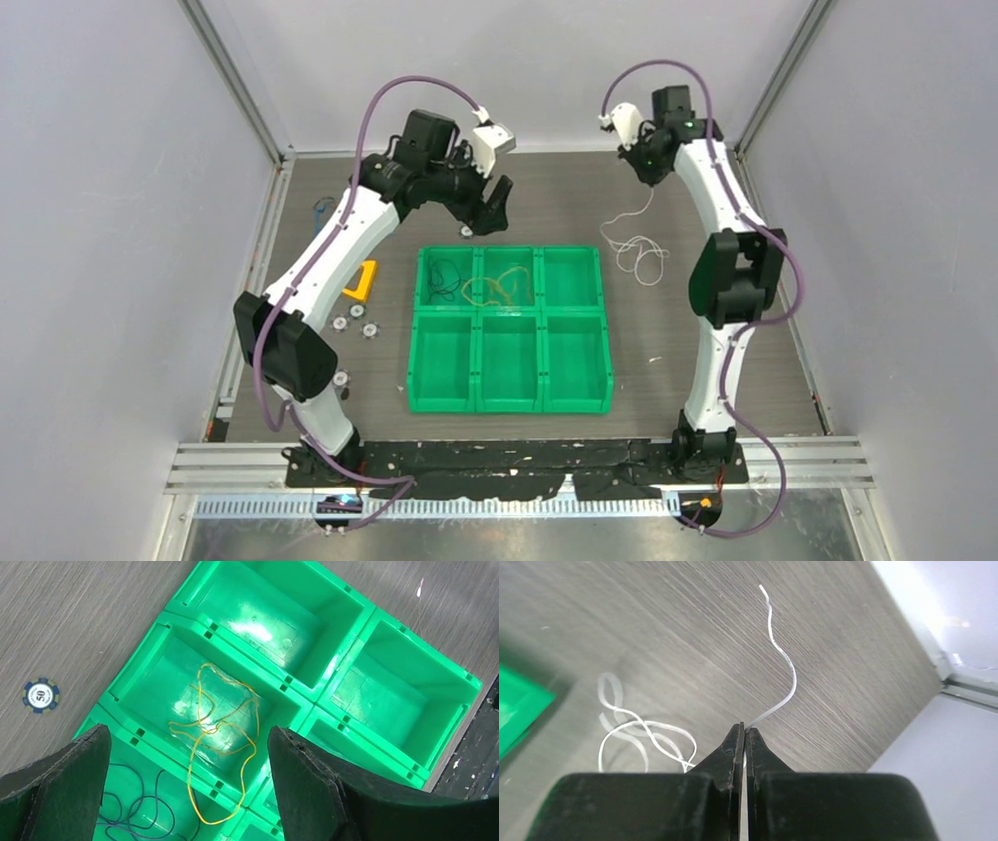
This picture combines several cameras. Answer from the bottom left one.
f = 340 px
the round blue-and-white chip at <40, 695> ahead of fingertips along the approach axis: 15.6 cm
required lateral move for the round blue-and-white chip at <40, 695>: Left
